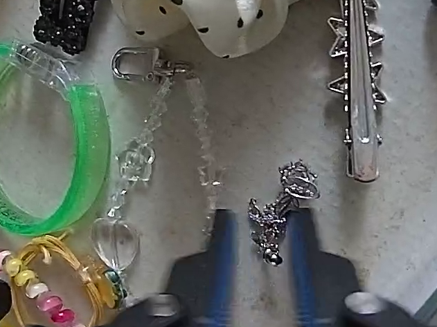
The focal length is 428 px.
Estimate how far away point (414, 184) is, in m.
0.121
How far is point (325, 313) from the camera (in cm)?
8.0
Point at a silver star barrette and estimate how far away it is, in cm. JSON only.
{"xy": [356, 87], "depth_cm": 11.8}
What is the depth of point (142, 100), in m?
0.140
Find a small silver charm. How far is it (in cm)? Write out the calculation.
Pixel: (277, 205)
Edge pixels: (257, 247), (304, 163)
Apparent size = √((304 - 257)² + (247 - 163)²) = 96 px
Actual size ≈ 3.1 cm
Distance = focal length · actual size / apparent size = 428 · 3.1 / 96 = 13.8 cm
